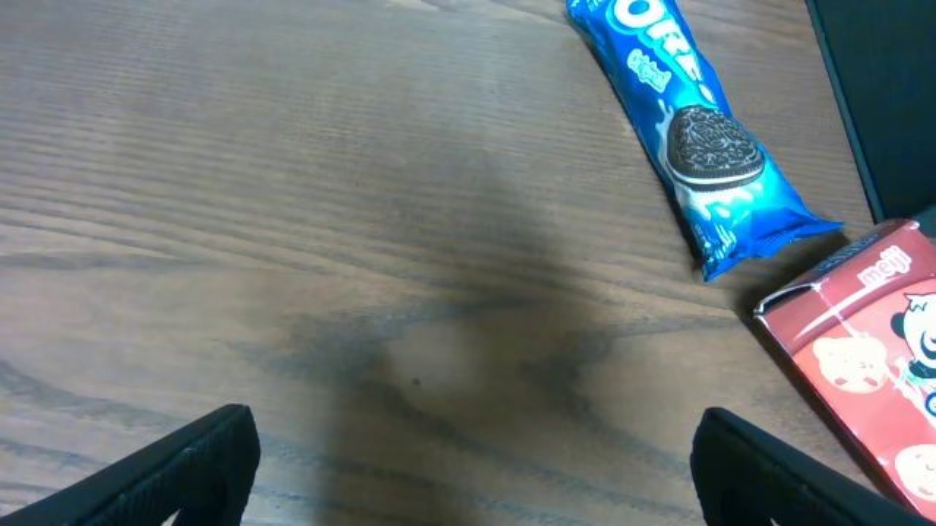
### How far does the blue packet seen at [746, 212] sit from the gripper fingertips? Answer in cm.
16.4 cm

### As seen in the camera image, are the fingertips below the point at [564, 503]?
no

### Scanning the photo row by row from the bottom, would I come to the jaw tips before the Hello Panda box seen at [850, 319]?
yes

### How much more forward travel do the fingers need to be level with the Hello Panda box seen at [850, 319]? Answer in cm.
7.8 cm

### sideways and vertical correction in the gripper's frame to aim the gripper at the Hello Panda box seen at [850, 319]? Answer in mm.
142 mm right, then 24 mm down

